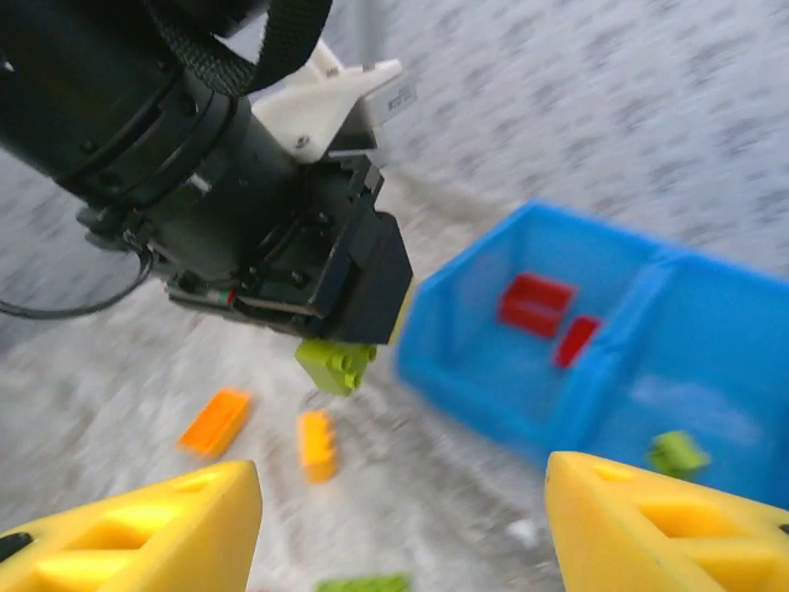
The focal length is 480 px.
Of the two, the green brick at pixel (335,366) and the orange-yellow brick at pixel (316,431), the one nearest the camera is the green brick.
